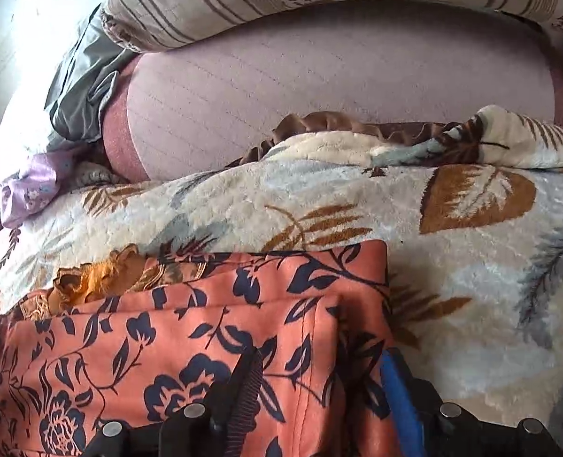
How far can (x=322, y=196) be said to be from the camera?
10.68 inches

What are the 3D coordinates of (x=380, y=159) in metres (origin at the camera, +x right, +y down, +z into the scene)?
(0.106, -0.080, 0.302)

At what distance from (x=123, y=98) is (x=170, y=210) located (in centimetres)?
23.0

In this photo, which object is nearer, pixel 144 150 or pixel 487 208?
pixel 487 208

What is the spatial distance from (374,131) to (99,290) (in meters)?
0.32

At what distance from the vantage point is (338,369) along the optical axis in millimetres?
121

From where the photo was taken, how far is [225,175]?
0.34 m

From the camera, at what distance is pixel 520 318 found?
145 millimetres

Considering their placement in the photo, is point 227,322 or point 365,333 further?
point 227,322

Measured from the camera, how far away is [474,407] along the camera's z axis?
116 mm

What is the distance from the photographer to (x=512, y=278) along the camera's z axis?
0.17 metres

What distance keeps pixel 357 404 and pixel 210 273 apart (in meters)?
0.14

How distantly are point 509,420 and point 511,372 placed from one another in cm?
3.2

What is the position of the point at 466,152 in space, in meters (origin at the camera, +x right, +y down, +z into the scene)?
(0.194, -0.092, 0.262)

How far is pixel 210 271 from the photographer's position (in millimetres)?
218

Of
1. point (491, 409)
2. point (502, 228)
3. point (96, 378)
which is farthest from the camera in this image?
point (502, 228)

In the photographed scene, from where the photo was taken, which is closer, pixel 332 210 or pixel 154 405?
pixel 154 405

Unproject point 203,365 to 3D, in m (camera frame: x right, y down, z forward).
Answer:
(-0.047, 0.077, 0.151)

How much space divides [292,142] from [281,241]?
0.15m

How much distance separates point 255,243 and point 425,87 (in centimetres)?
27.7

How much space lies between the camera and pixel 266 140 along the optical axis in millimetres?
373

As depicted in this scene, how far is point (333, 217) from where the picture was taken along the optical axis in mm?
253

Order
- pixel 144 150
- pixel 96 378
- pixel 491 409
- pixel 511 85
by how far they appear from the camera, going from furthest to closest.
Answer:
1. pixel 144 150
2. pixel 511 85
3. pixel 96 378
4. pixel 491 409
